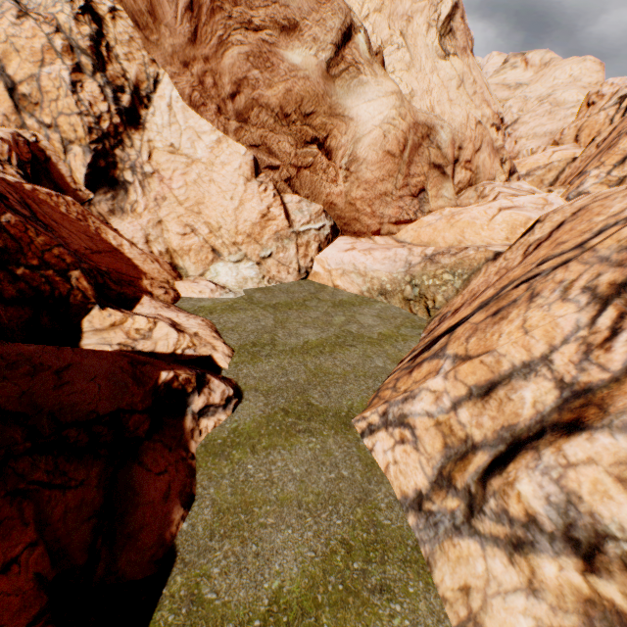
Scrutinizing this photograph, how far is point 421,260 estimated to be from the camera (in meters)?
13.5

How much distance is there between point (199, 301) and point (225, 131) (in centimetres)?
900

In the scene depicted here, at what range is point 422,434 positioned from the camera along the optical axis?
6059mm

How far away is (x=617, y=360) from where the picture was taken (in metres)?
3.93

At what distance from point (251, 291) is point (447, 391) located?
9465 millimetres

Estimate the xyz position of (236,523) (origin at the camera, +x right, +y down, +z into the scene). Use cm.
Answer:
(-127, 347, 518)

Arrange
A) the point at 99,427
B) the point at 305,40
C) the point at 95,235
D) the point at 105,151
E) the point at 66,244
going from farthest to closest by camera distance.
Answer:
the point at 305,40, the point at 105,151, the point at 95,235, the point at 66,244, the point at 99,427

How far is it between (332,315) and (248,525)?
8.39m

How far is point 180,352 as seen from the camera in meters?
8.86

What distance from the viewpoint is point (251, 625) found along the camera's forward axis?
13.4 ft

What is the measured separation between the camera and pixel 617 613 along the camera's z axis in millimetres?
3240

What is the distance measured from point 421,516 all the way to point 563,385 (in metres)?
3.21

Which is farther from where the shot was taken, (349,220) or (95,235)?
(349,220)

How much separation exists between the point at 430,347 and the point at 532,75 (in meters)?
80.3

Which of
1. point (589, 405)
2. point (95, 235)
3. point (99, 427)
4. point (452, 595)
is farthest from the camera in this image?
point (95, 235)

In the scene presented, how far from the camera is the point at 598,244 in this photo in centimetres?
570

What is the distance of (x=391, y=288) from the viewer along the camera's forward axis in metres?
14.2

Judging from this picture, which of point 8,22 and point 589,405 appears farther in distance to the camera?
point 8,22

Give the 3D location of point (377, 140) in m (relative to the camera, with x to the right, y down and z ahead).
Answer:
(3.14, -8.45, 15.32)

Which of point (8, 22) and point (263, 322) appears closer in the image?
point (263, 322)

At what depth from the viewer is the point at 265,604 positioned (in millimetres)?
4301

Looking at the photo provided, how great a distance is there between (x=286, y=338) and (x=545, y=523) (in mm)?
7889

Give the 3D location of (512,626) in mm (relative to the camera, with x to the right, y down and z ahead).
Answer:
(2503, 3929, 3936)
